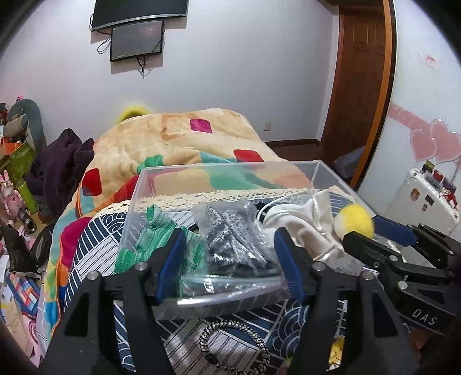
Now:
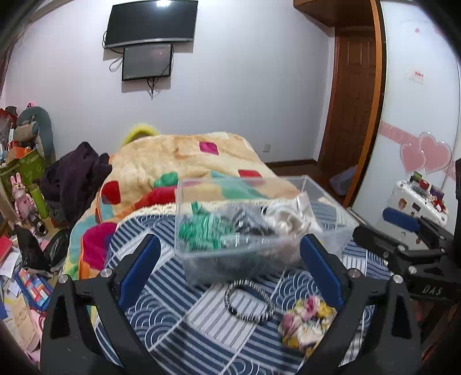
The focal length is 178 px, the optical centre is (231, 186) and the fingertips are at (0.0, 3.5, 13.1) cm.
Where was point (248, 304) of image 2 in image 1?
[232, 350]
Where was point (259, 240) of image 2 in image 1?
[248, 285]
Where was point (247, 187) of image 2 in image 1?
[243, 170]
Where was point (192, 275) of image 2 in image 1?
[157, 308]
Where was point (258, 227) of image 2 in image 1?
[248, 260]
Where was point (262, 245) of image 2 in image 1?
[254, 291]
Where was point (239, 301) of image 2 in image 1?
[220, 346]
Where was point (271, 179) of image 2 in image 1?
[274, 162]
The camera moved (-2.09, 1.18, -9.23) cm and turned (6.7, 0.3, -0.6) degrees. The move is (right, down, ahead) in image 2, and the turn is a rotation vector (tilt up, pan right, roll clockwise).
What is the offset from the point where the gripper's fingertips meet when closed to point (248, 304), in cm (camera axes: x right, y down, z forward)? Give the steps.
In image 1: (232, 350)
Lens distortion: too large to triangulate
Depth ≈ 18.2 cm
Right of the camera ≈ 2.1 cm
Down from the camera ≈ 14.4 cm
Offset = (right, down, depth) − fingertips = (2.1, 14.4, 18.2) − (0.0, 3.5, 13.1) = (2.1, 10.9, 5.1) cm
Is that point where the fingertips would close? no
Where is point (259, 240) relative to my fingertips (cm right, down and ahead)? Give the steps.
In image 1: (248, 285)
Lens distortion: large, but it has little effect on this depth
Without the rotation = (248, 285) rotated by (-6.7, -0.3, 0.6) degrees = (247, 314)
Shift in y = 314 − 240 = 74 px
Pixels from centre = 314 − 186 = 128 px
Depth = (focal length × move down − pixels from centre × move ahead) ÷ shift = (178 × 1.18 − 128 × (-9.23)) ÷ 74 = (210.04 − (-1181.44)) ÷ 74 = 1391.48 ÷ 74 = 18.8 cm
Right of the camera ≈ 3.1 cm
Down from the camera ≈ 5.9 cm
Offset = (right, down, depth) − fingertips = (3.1, 5.9, 18.8) − (0.0, 3.5, 13.1) = (3.1, 2.4, 5.7) cm
Is that point where the fingertips would close? no
